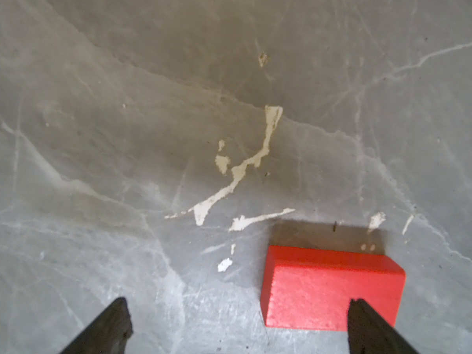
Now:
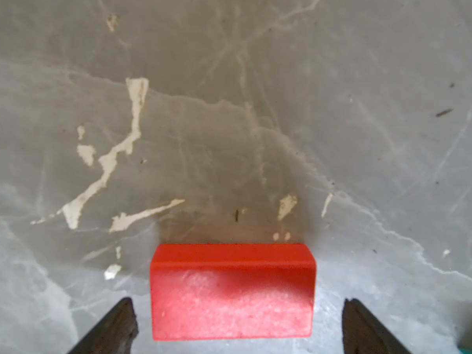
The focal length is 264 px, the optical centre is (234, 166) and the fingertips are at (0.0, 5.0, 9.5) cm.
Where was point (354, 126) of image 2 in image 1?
[438, 162]
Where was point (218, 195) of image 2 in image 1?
[322, 208]
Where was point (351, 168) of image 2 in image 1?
[431, 195]
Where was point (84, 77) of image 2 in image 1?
[232, 101]
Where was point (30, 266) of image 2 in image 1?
[156, 254]
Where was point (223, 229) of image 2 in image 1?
[322, 237]
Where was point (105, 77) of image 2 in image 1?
[249, 102]
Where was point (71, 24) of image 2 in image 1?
[230, 58]
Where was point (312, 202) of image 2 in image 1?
[396, 221]
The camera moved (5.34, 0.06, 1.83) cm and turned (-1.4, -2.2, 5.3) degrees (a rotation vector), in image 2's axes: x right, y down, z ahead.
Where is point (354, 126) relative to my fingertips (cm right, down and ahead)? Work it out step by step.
In image 1: (438, 162)
Lens distortion: small
Without the rotation = (438, 162) rotated by (1.4, 2.2, -5.3) degrees = (453, 135)
Parallax in x = 453 - 354 = 99 px
Pixels from centre = 453 - 234 = 219 px
Depth = (focal length · move right - pixels from centre · move ahead) / parallax = (264 · 5.34 - 219 · 1.83) / 99 = (1409.76 - 400.77) / 99 = 1008.99 / 99 = 10.2 cm
Right of the camera = (x - centre x) · depth / focal length = (354 - 234) · 10.2 / 264 = 4.6 cm
Down from the camera = (y - centre y) · depth / focal length = (126 - 166) · 10.2 / 264 = -1.5 cm
Offset = (right, down, depth) - fingertips = (4.6, -1.5, 10.2) - (0.0, 5.0, 9.5) = (4.6, -6.5, 0.7) cm
Between the fingers? no
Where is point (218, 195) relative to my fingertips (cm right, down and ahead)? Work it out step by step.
In image 1: (322, 208)
Lens distortion: small
Without the rotation = (322, 208) rotated by (1.4, 2.2, -5.3) degrees = (336, 193)
Parallax in x = 336 - 218 = 118 px
Pixels from centre = 336 - 234 = 102 px
Depth = (focal length · move right - pixels from centre · move ahead) / parallax = (264 · 5.34 - 102 · 1.83) / 118 = (1409.76 - 186.66) / 118 = 1223.1 / 118 = 10.4 cm
Right of the camera = (x - centre x) · depth / focal length = (218 - 234) · 10.4 / 264 = -0.6 cm
Down from the camera = (y - centre y) · depth / focal length = (195 - 166) · 10.4 / 264 = 1.1 cm
Offset = (right, down, depth) - fingertips = (-0.6, 1.1, 10.4) - (0.0, 5.0, 9.5) = (-0.6, -3.9, 0.9) cm
Between the fingers? no
